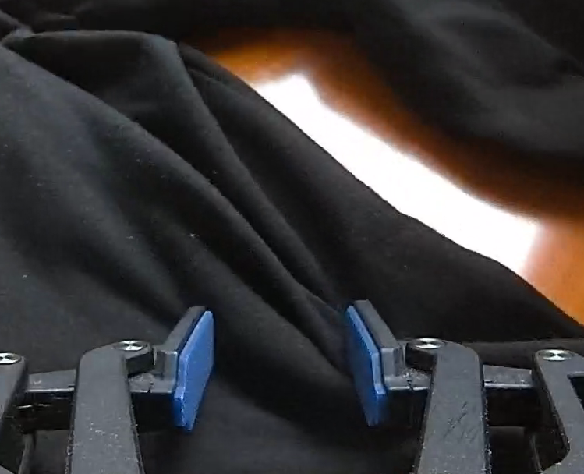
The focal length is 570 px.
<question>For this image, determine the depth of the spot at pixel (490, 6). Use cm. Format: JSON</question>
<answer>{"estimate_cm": 24.6}</answer>
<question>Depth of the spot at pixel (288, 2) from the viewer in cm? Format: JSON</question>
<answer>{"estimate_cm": 27.6}</answer>
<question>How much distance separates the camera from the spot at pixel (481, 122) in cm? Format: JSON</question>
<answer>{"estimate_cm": 21.6}</answer>
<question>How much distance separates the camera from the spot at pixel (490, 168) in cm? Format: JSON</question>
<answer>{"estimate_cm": 21.9}</answer>
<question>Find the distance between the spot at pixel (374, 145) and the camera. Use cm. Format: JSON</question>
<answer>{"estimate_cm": 22.7}</answer>
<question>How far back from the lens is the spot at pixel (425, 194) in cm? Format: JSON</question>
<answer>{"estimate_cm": 20.9}</answer>
